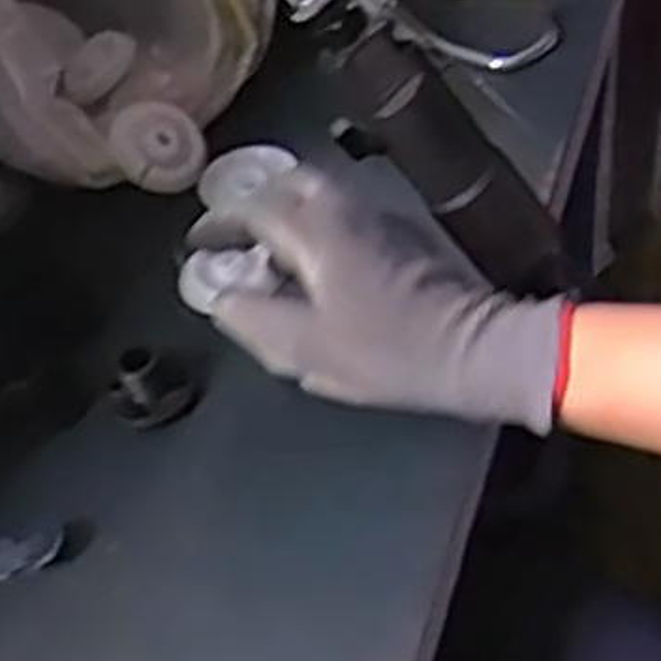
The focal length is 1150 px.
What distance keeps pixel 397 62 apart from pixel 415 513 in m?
0.18

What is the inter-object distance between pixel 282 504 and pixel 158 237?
171 millimetres

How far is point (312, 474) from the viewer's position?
492 millimetres

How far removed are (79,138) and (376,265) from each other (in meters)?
0.22

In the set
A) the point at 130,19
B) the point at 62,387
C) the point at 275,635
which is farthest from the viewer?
the point at 130,19

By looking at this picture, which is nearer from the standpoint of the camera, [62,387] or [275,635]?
[275,635]

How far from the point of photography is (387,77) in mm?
477

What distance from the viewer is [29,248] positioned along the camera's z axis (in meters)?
0.60

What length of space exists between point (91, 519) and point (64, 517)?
0.01 metres

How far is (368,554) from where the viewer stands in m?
0.46

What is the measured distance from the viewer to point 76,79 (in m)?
0.67

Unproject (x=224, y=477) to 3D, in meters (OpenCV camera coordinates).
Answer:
(-0.045, 0.064, 0.499)

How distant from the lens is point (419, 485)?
0.47 m

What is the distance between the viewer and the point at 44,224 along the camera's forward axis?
61.2 centimetres

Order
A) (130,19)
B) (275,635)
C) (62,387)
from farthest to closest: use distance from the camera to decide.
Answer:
(130,19), (62,387), (275,635)

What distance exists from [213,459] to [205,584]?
60 millimetres

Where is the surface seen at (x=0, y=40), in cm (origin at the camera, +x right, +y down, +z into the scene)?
(-15.3, -13.3, 58.1)

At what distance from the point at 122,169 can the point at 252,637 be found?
0.27 metres

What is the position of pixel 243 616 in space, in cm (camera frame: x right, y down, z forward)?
(-3.5, 11.5, 45.4)

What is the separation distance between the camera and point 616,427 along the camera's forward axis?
0.43m

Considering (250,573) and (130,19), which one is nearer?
(250,573)

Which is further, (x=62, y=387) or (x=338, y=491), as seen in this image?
(x=62, y=387)

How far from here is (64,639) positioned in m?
0.46
